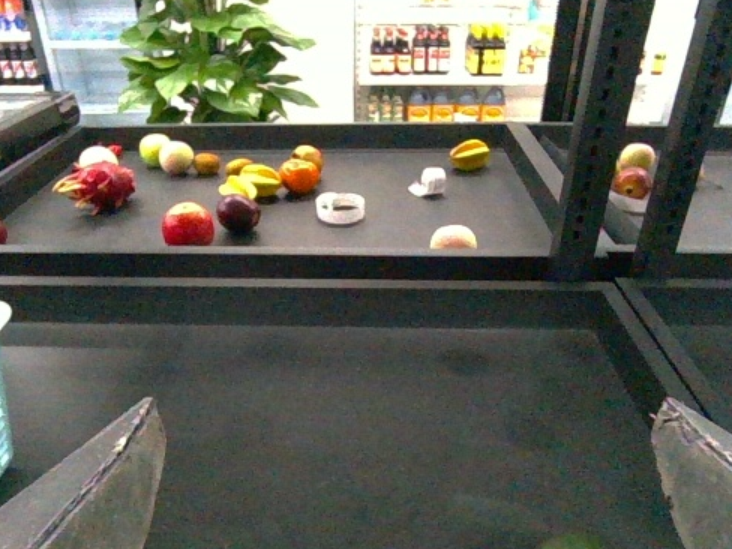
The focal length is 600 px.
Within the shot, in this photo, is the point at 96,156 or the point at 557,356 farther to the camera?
the point at 96,156

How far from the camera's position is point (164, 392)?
0.761 meters

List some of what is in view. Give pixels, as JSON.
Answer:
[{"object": "leafy green plant", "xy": [203, 39]}]

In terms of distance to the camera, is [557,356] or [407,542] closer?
[407,542]

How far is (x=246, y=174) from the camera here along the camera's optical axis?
50.32 inches

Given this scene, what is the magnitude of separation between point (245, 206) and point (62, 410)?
52.0 centimetres

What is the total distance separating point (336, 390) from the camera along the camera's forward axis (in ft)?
2.518

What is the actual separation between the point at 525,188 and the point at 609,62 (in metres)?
0.605

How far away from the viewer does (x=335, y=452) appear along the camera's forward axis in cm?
67.8

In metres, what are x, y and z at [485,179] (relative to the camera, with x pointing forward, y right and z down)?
(1.394, 0.275, -0.220)

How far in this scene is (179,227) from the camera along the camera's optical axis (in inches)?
40.80

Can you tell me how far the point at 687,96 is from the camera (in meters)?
0.777

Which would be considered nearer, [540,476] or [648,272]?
[540,476]

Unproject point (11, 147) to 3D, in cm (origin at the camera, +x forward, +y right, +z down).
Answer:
(135.5, -82.6, -29.5)

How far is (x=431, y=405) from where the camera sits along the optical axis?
0.745 meters

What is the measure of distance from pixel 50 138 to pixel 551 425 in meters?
1.423

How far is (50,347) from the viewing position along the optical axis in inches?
33.05

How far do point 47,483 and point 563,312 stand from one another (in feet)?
2.841
